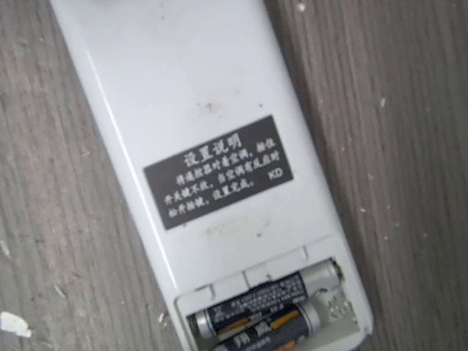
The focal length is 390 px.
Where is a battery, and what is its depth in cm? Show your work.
Position in the image: (238, 312)
Edges: (193, 332), (337, 269)
Span in the image = sqrt((337 - 193)^2 + (332 - 269)^2) = 157 px
Physical span: about 4.3 cm
Depth = focal length * physical span / span in the image = 390 * 4.3 / 157 = 10.7 cm
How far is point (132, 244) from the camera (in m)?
0.124
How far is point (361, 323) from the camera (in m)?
0.110
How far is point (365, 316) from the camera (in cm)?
10.9
